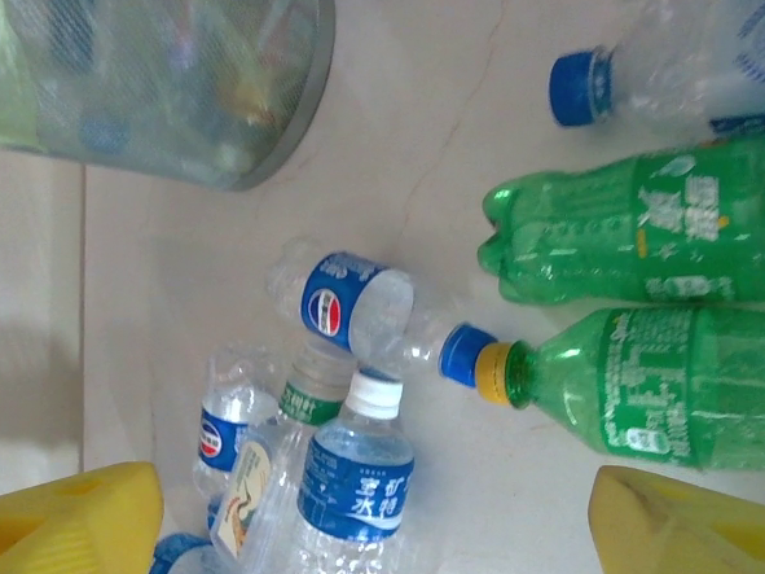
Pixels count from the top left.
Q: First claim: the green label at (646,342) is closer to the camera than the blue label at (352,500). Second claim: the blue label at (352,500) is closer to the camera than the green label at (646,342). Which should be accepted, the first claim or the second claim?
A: the first claim
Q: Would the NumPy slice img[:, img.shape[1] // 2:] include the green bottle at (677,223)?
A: yes
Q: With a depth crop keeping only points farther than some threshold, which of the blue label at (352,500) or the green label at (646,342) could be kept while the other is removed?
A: the blue label
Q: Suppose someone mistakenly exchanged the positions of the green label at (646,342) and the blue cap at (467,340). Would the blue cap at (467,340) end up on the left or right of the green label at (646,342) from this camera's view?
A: right
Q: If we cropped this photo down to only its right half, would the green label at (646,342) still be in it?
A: yes
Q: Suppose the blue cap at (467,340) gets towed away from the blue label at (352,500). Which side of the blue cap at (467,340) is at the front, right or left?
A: right
